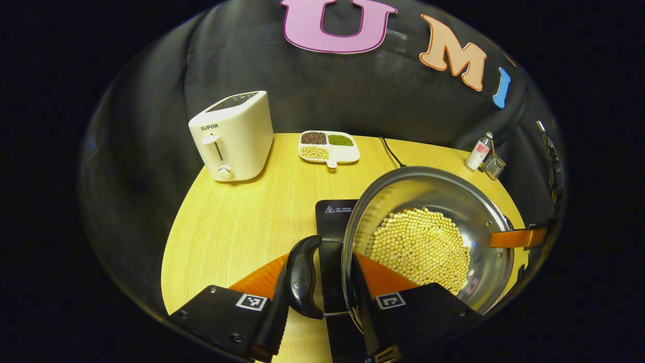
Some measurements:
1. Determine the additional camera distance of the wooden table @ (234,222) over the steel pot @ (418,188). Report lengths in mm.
46 mm
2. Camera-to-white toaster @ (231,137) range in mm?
239 mm
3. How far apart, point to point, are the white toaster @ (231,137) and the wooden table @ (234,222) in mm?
163 mm
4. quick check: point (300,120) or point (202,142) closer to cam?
point (202,142)
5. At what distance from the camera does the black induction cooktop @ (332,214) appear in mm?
220 mm
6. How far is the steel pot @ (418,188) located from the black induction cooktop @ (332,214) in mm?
126 mm
